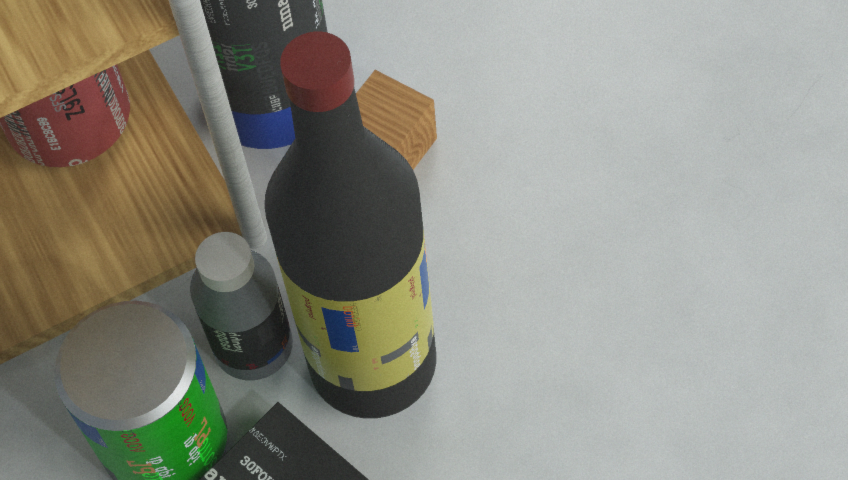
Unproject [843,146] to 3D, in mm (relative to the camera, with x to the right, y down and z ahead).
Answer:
(263, -59, 976)

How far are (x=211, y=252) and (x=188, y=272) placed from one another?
0.125 metres

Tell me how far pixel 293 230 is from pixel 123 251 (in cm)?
24.6

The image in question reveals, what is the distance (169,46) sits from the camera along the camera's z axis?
1.040m

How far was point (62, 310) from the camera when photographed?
3.059 ft

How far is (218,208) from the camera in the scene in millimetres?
962

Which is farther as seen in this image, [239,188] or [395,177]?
[239,188]

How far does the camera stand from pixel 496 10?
104.1cm

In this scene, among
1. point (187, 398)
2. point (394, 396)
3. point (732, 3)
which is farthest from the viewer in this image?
point (732, 3)

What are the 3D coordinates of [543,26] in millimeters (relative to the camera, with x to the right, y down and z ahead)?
(79, -142, 1033)

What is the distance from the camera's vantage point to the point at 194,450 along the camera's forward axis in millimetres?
848

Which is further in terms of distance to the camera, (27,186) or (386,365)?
(27,186)

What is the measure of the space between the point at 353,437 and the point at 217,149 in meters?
0.183

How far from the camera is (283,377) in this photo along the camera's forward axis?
0.918 m

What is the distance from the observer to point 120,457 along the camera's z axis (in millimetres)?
827

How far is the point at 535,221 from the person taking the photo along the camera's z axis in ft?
3.152

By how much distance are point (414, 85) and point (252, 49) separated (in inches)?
5.73
